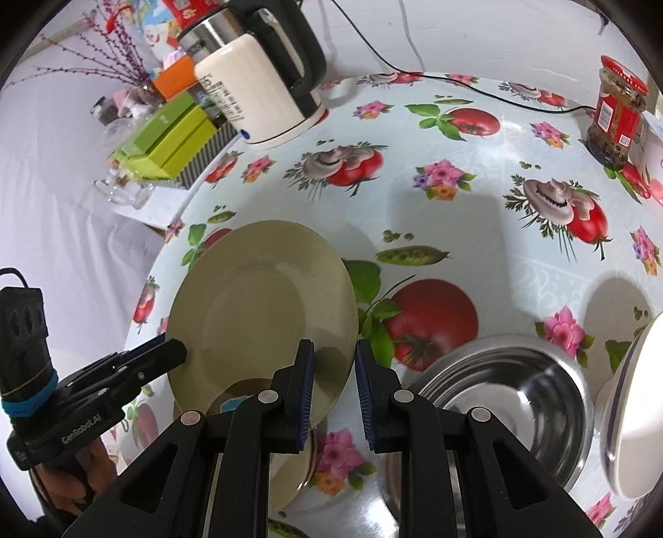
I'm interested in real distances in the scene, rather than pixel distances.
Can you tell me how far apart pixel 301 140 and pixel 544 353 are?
1.181ft

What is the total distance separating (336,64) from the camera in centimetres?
43.8

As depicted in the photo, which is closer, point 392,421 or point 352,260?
point 392,421

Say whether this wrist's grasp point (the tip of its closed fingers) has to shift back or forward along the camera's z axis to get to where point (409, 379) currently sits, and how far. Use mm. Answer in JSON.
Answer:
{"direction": "forward", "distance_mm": 27}

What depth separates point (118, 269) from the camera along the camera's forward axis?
0.826 meters

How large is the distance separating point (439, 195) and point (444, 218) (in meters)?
0.026

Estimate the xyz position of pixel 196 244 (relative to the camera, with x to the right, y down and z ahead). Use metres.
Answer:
(-0.181, -0.050, 0.307)

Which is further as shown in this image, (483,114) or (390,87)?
(390,87)

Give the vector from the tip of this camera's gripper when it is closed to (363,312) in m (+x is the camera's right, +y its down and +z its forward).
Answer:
(0.023, -0.013, 0.059)

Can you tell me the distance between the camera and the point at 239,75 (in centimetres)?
22.7

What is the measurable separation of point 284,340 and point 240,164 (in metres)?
0.321

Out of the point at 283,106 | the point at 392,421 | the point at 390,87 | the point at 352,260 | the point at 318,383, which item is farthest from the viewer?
the point at 390,87

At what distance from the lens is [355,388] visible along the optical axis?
16.7 centimetres

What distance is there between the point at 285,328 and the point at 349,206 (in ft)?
0.457

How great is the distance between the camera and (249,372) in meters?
0.143

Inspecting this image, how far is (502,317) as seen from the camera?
0.481ft

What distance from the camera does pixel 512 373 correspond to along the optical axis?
0.363 feet

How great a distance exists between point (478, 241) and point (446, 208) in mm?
42

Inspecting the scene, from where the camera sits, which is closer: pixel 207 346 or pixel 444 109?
pixel 207 346

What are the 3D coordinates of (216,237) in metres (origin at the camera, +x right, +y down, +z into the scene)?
(-0.145, -0.056, 0.296)

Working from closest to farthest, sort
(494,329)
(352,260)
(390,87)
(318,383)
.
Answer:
(318,383) < (494,329) < (352,260) < (390,87)

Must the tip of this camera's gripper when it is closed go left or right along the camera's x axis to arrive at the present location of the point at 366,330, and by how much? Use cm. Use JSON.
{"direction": "right", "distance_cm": 2.5}

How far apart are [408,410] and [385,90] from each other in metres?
0.423

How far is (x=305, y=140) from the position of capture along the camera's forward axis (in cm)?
31.5

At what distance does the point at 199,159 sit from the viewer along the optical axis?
39.3 cm

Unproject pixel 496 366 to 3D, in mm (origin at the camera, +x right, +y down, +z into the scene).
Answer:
(89, 45, 111)

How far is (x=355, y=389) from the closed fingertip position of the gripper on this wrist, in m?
0.056
